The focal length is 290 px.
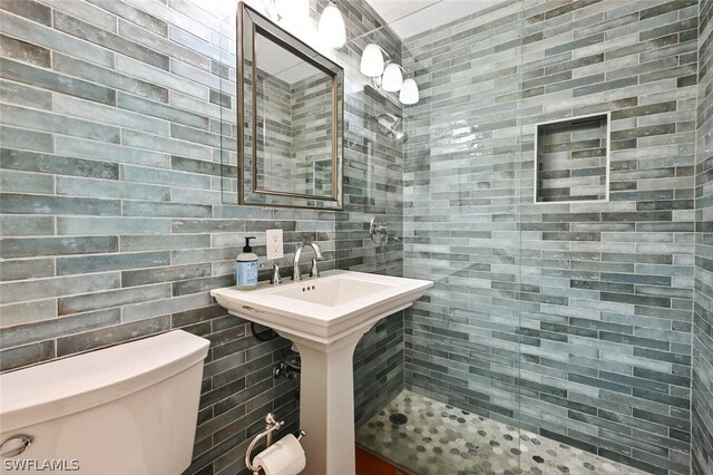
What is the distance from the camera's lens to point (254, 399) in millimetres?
1236

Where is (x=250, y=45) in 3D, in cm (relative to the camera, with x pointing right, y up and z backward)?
(-44, 80, -121)

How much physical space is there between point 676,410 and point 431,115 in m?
2.00

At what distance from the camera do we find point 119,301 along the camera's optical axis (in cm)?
88

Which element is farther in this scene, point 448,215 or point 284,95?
point 448,215

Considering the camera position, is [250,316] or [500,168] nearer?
[250,316]

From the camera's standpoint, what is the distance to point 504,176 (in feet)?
5.21

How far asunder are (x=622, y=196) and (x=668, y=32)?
81cm

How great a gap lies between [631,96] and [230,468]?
2.58 meters

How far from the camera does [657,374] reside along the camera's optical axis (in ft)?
4.91

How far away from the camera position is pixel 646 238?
152 centimetres

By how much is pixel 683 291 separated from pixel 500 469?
1278mm

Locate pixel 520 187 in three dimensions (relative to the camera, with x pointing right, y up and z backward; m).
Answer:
(0.93, 0.28, -1.65)

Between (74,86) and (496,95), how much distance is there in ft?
5.81

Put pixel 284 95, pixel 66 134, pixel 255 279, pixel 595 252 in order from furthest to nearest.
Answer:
pixel 595 252
pixel 284 95
pixel 255 279
pixel 66 134

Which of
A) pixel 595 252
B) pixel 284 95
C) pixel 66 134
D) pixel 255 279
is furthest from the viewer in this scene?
pixel 595 252

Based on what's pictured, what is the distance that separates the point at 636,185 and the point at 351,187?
4.97ft

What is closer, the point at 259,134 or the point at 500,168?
the point at 259,134

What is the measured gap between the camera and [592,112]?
162 cm

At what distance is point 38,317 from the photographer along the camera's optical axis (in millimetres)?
742

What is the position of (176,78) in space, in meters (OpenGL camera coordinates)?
(-0.62, 0.54, -1.00)

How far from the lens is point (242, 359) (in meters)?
1.19

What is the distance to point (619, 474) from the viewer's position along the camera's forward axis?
1505 millimetres
